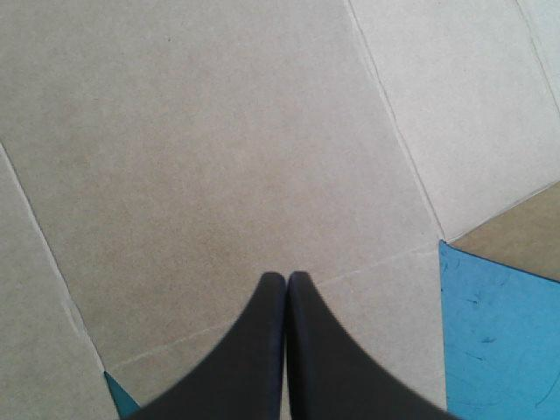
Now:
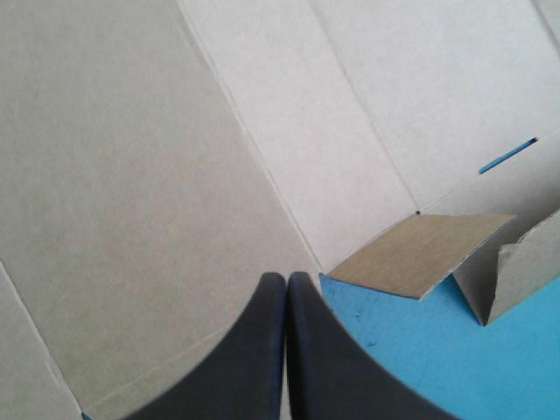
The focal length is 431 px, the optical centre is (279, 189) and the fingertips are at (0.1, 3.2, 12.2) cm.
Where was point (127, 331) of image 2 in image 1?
[170, 279]
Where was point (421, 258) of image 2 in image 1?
out of view
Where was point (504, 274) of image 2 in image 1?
out of view
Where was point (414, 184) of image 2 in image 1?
out of view
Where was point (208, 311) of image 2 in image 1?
[278, 269]
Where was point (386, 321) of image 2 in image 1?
[513, 312]
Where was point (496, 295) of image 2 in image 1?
out of view
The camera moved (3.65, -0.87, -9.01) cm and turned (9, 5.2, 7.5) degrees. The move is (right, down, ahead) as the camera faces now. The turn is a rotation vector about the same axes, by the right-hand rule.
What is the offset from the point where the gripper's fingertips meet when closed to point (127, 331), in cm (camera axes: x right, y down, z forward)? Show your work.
Same point in image 1: (170, 279)
Lens distortion: small
Without the rotation = (170, 279) rotated by (-9, -5.2, -7.5) degrees = (139, 374)
Parallax in y = 374 - 331 = 43 px
Pixels from centre = 374 - 189 = 185 px
Depth = (focal length · move down - pixels from centre · move ahead) / parallax = (431 · (-0.87) - 185 · (-9.01)) / 43 = (-374.97 - (-1666.85)) / 43 = 1291.88 / 43 = 30.0 cm
Right of the camera ≈ -10.4 cm
Down from the camera ≈ 9.7 cm
Offset = (right, down, depth) - fingertips = (-10.4, 9.7, 30.0) - (0.1, 3.2, 12.2) = (-10.5, 6.5, 17.8) cm
Would the fingertips close on that exact spot? no
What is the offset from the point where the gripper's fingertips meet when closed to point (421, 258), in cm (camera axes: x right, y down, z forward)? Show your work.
Same point in image 1: out of view, so can't triangulate
Depth by eye ≈ 26.2 cm
Right of the camera = (x - centre x) · depth / focal length = (421 - 279) · 26.2 / 431 = 8.6 cm
Down from the camera = (y - centre y) · depth / focal length = (258 - 189) · 26.2 / 431 = 4.2 cm
Offset = (right, down, depth) - fingertips = (8.6, 4.2, 26.2) - (0.1, 3.2, 12.2) = (8.5, 1.0, 14.0) cm
Would the fingertips close on that exact spot? no
